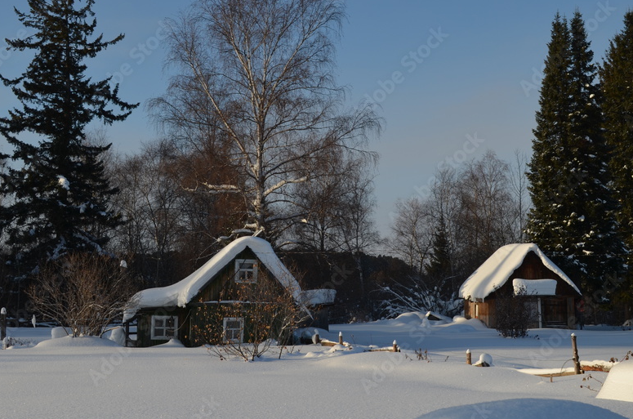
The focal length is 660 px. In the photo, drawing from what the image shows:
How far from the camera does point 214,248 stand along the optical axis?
28.7 metres

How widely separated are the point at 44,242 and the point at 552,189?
27370 millimetres

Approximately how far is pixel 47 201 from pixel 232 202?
1190cm

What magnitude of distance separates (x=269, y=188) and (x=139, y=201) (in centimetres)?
2569

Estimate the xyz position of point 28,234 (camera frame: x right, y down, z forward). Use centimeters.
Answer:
(-1396, 119, 3284)

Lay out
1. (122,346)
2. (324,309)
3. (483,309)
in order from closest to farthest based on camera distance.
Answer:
(122,346) < (324,309) < (483,309)

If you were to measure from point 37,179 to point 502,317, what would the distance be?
910 inches

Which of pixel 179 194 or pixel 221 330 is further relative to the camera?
pixel 179 194

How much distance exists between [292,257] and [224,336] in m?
12.2

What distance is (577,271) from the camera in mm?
36712

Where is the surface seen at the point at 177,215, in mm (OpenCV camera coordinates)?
(-9356, 384, 45151)

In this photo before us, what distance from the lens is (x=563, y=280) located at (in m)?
34.0

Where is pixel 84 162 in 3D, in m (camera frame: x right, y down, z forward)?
(-13.37, -2.74, 38.81)

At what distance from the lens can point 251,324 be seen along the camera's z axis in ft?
80.2

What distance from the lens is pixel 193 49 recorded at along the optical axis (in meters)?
25.3

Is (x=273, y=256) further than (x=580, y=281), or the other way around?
(x=580, y=281)

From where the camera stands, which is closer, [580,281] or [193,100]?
[193,100]

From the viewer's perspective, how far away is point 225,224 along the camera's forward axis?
27.1 metres

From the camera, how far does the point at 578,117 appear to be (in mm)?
38064

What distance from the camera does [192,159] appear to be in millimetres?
25433

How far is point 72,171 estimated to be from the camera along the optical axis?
33830 millimetres

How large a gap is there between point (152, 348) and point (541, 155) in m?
25.5

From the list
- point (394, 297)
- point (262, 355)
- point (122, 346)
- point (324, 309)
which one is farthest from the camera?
point (394, 297)
